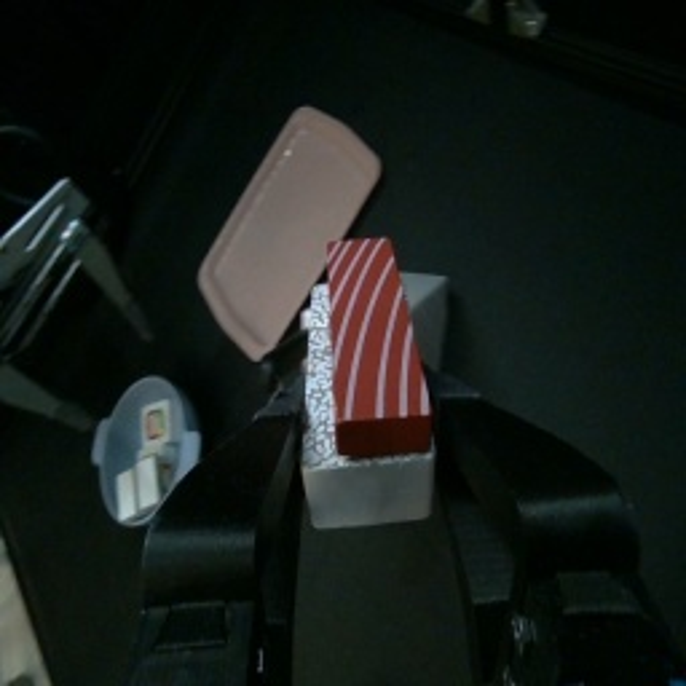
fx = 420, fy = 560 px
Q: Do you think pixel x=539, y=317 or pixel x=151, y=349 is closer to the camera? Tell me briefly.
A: Going with pixel x=539, y=317.
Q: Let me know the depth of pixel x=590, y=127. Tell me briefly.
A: That's 385 millimeters.
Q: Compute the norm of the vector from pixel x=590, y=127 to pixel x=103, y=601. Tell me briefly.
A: About 651 millimeters.
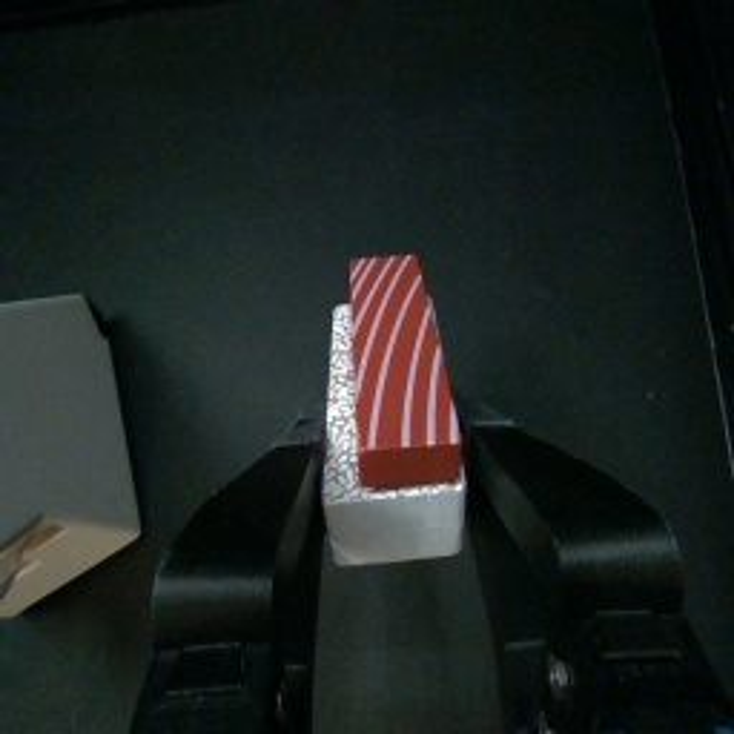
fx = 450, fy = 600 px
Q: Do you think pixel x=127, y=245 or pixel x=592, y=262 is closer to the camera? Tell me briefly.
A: Going with pixel x=592, y=262.
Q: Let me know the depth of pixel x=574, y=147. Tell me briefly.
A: That's 252 millimeters.
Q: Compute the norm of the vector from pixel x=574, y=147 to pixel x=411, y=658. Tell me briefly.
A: About 219 millimeters.
